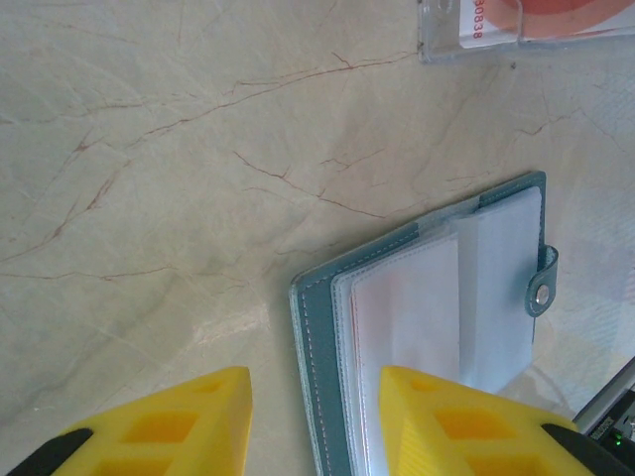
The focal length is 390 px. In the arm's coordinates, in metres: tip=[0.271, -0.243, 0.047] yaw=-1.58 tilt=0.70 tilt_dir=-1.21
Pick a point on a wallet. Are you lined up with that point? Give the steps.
Wallet: pixel (416, 316)
Spot straight below the gripper: (252, 341)
Error right in the picture ~ 0.056 m
Error up in the picture ~ -0.003 m
Picture right, in the arm's axes = (cos(yaw), sin(yaw)) = (cos(-1.58), sin(-1.58)) = (-0.009, -1.000)
Picture up, in the arm's axes = (-sin(yaw), cos(yaw)) = (1.000, -0.009)
Move = error right * picture right + error up * picture up = 0.056 * (-0.009, -1.000) + (-0.003) * (1.000, -0.009) = (-0.004, -0.056) m
Target = tip + move = (0.271, -0.243) + (-0.004, -0.056) = (0.267, -0.299) m
Length of the move = sqrt((-0.004)**2 + (-0.056)**2) = 0.056 m
Lined up (within 0.02 m)? 0.056 >= 0.02, so no
